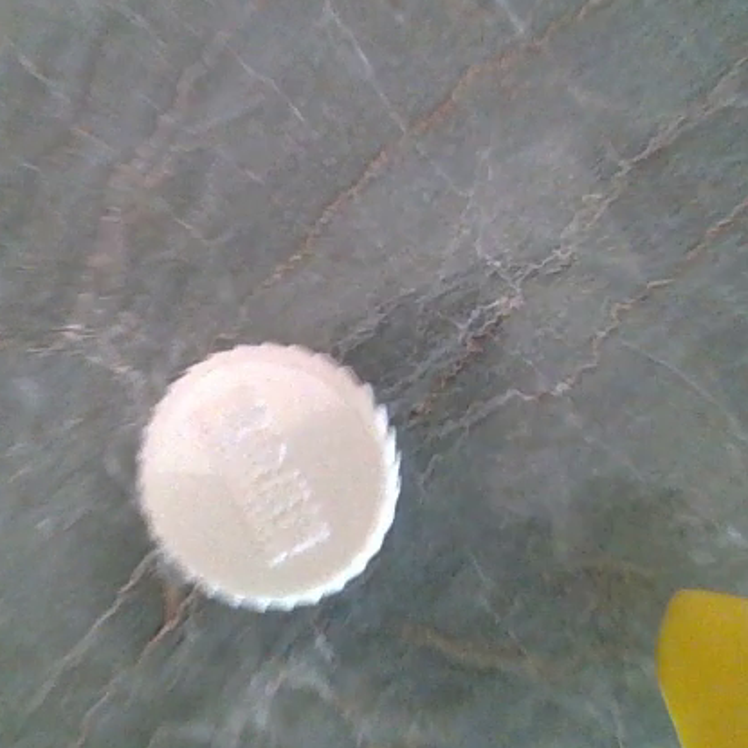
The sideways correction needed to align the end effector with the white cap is 6 mm left.
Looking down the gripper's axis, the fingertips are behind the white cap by 23 mm.
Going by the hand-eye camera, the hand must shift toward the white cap up.
